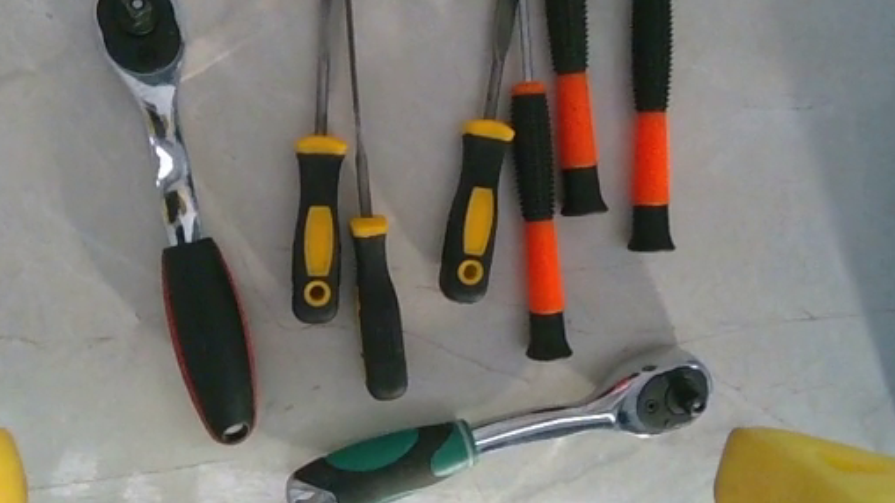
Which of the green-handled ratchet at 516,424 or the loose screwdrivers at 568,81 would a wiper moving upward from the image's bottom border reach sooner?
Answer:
The green-handled ratchet
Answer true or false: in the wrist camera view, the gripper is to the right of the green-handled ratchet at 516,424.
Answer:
False
